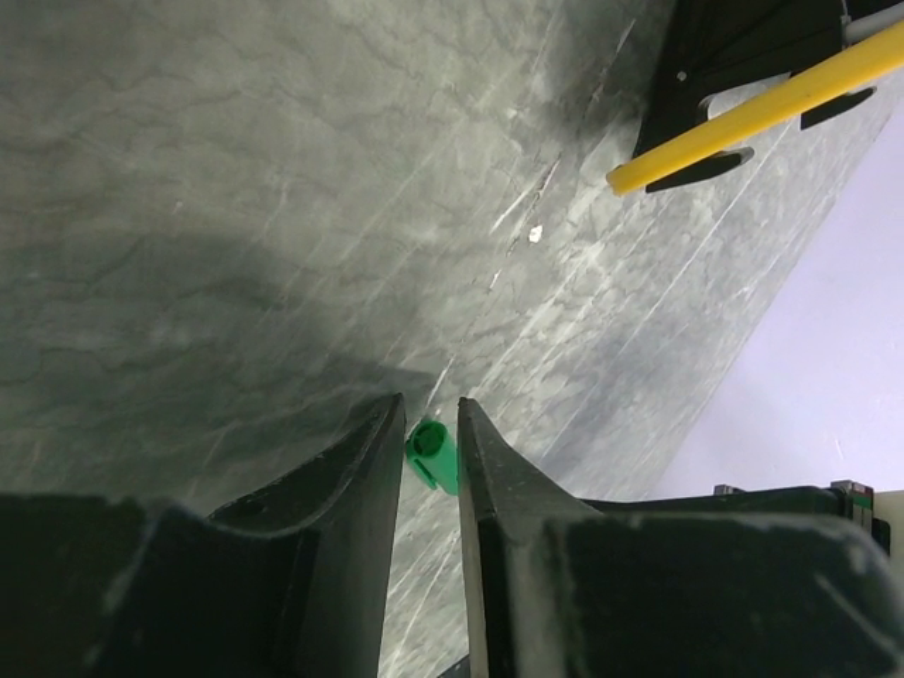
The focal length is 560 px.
Tell me the sideways distance I'd have to cover to line up with the yellow bar. Use centimetres. Format: JSON Positive means right.
=> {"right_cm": 6.9}
Give the straight-line distance between the green-capped marker and the tool tip. Use centimetres. Format: JSON
=> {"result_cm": 2.4}
